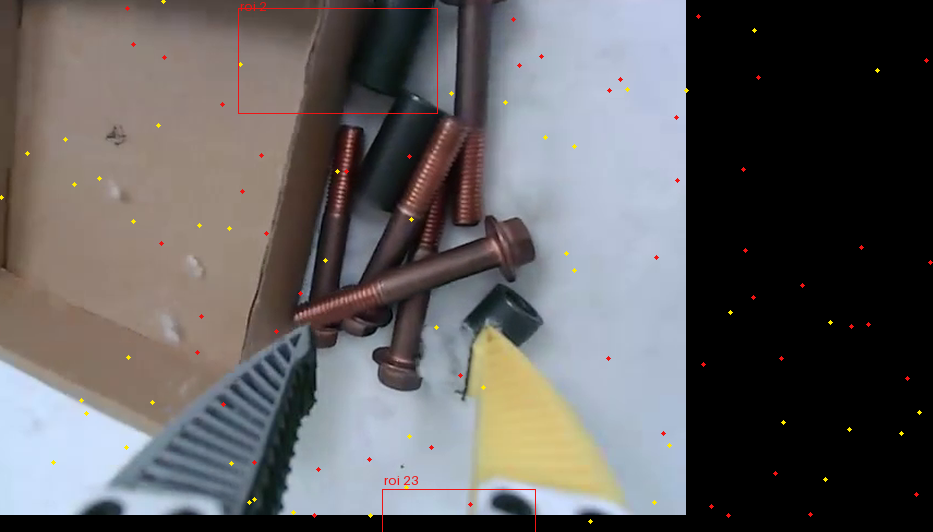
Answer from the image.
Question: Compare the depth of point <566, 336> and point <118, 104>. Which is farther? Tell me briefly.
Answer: Point <118, 104> lies farther out.

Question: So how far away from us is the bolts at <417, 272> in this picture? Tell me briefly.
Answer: It's about 15.6 centimeters away.

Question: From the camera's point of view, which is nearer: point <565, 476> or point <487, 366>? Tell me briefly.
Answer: It's point <565, 476>.

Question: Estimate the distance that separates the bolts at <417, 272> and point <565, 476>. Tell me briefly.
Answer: approx 8.3 centimeters

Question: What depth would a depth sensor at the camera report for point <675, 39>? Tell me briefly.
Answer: Looks like 13.7 centimeters.

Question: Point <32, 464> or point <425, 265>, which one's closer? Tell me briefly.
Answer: That would be point <425, 265>.

